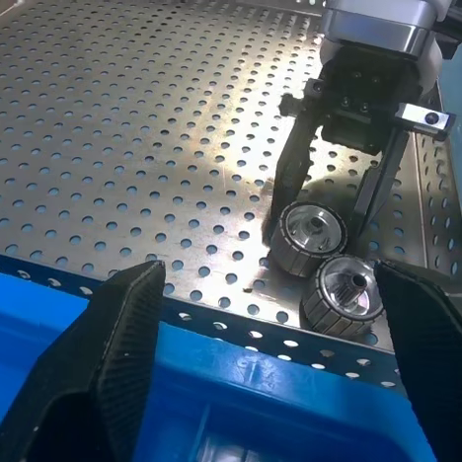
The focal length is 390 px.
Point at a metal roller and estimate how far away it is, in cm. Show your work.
Position in the image: (342, 303)
Edges: (316, 272), (369, 325)
Apparent size = sqrt((369 - 316)^2 + (325 - 272)^2) = 75 px
Real size ≈ 3.3 cm
Depth = focal length * real size / apparent size = 390 * 3.3 / 75 = 17.2 cm
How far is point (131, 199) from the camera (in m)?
0.240
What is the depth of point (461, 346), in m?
0.066
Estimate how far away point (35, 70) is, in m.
0.315
